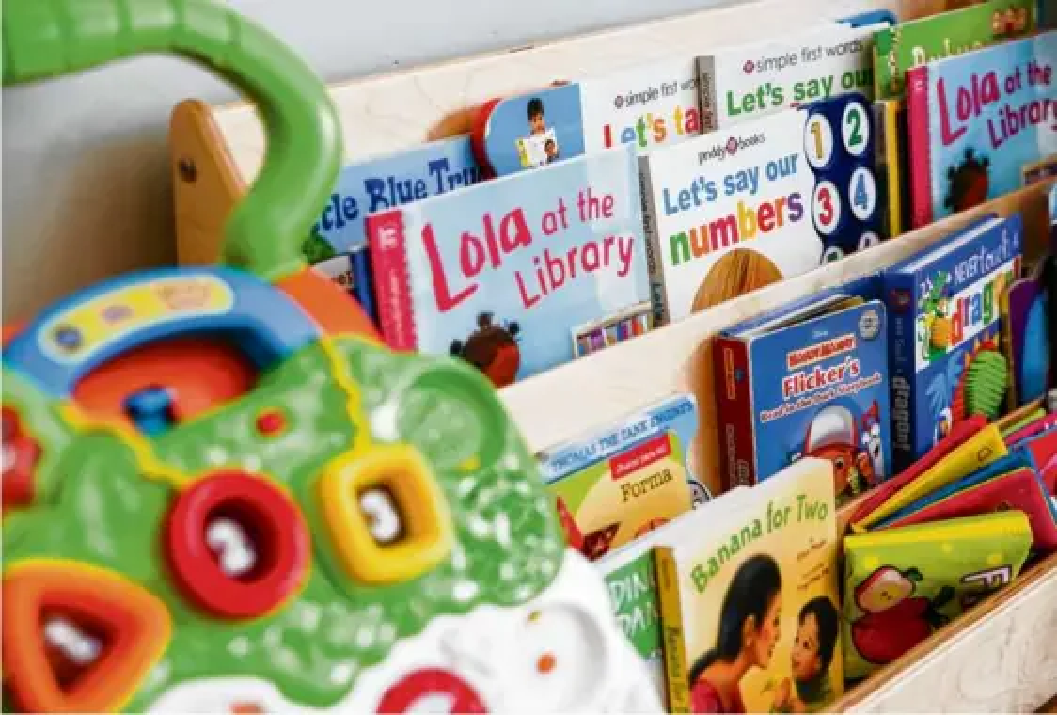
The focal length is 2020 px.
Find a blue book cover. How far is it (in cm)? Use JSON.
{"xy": [512, 264], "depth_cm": 160.8}
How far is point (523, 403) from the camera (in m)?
1.564
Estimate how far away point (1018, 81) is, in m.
2.052
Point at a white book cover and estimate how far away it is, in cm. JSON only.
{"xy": [728, 213], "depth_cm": 176.9}
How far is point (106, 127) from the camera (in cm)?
152.8
